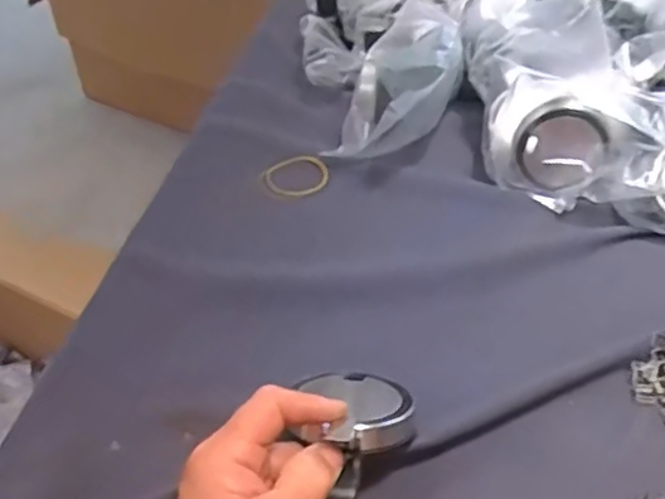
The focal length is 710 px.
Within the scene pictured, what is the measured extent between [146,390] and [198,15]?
136.8cm

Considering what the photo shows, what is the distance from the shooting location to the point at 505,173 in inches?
21.68

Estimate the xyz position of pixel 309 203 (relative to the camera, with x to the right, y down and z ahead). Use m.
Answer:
(-0.018, -0.036, 0.547)

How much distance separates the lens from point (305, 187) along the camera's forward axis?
57.0 cm

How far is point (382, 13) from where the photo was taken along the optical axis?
669mm

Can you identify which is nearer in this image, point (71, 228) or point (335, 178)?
point (335, 178)

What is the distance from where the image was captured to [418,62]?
1.794ft

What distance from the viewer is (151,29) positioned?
62.61 inches

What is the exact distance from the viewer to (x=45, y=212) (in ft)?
4.108

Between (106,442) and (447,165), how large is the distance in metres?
0.339

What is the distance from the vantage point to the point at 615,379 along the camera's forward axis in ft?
1.406

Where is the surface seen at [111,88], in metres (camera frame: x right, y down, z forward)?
(-0.507, -0.368, 1.623)

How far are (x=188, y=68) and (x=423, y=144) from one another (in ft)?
3.953

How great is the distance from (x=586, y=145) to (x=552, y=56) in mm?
86

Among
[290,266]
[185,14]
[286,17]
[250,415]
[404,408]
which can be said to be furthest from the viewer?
[185,14]

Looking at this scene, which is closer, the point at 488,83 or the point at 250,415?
the point at 250,415

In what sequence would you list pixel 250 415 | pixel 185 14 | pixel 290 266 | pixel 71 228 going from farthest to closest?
pixel 185 14, pixel 71 228, pixel 290 266, pixel 250 415

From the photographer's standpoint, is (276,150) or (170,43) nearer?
(276,150)

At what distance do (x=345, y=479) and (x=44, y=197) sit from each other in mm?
1153

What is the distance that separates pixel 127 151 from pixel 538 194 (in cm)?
105.8

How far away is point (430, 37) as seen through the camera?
1.854 feet

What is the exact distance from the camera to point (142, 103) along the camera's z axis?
65.62 inches

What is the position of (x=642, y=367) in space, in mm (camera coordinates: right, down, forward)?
(187, 71, 426)
